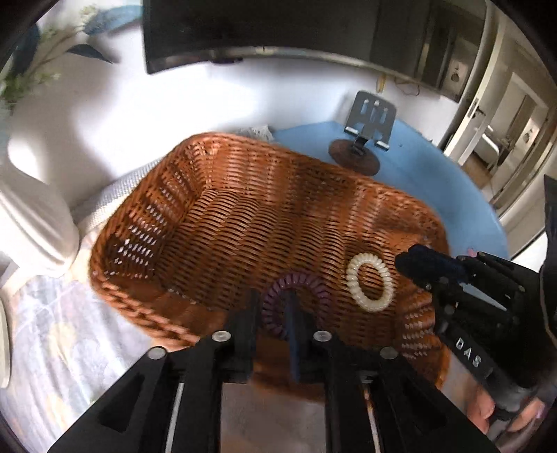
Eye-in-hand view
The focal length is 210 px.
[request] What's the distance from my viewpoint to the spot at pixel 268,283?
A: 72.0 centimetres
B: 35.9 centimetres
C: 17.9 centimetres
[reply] C: 17.9 centimetres
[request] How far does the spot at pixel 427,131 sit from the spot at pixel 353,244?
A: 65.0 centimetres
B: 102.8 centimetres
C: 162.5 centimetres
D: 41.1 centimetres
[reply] B: 102.8 centimetres
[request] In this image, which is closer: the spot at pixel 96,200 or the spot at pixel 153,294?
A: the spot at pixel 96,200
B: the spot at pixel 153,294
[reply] B: the spot at pixel 153,294
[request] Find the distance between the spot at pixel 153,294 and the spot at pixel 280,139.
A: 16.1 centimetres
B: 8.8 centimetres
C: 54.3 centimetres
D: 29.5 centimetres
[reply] D: 29.5 centimetres
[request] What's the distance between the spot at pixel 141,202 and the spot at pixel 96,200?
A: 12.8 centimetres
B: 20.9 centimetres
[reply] A: 12.8 centimetres
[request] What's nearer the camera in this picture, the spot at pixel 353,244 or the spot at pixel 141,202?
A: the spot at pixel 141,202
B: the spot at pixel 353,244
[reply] A: the spot at pixel 141,202
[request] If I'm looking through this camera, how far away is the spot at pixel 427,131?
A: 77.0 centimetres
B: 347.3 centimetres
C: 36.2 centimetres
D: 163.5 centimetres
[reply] A: 77.0 centimetres
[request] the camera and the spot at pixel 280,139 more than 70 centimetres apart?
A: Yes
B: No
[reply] B: No
